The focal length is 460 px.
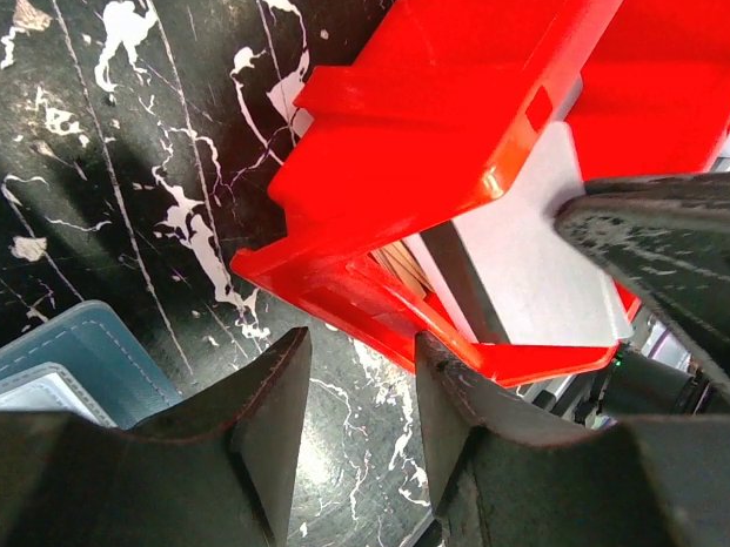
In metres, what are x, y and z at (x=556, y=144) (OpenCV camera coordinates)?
(0.045, -0.030, 0.106)

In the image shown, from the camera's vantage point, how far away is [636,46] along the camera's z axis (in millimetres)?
192

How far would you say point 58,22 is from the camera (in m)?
0.097

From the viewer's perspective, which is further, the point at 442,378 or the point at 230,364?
the point at 230,364

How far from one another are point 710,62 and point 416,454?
226mm

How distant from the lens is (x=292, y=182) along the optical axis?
0.415 ft

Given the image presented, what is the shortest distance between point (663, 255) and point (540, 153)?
0.121 ft

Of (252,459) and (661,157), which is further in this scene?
(661,157)

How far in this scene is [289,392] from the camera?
0.104m

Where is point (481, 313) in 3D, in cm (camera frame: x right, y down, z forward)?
(3.7, 1.3, 14.4)

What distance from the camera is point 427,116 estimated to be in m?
0.101

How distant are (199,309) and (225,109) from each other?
0.059 meters

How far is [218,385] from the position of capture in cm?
9.4

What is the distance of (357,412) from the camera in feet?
0.675

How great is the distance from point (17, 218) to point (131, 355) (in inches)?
1.57

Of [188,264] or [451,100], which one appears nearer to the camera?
[451,100]

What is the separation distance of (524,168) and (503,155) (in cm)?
3.0

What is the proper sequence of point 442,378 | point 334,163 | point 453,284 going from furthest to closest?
point 453,284, point 334,163, point 442,378

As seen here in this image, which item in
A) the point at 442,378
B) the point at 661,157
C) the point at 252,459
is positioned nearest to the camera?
the point at 252,459

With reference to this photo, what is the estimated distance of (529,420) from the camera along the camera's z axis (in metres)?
0.074

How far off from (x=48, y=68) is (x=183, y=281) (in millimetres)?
60

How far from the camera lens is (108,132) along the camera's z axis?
10.9 centimetres

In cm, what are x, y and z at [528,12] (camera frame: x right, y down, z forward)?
(3.6, -5.8, 10.1)
